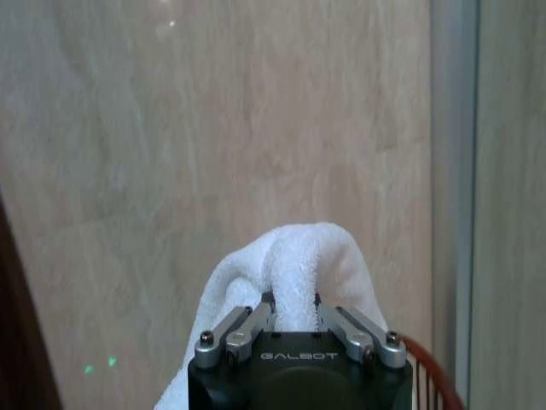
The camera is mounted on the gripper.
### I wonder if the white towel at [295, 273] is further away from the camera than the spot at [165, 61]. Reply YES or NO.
NO

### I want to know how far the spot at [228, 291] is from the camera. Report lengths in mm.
About 211 mm from the camera.

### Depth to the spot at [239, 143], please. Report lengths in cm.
Roughly 36.8 cm from the viewpoint.

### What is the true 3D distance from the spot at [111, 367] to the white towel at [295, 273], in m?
0.343 m or so.

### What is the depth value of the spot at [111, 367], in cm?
Somewhere near 38.3 cm.

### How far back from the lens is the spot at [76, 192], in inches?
Around 13.5 in.

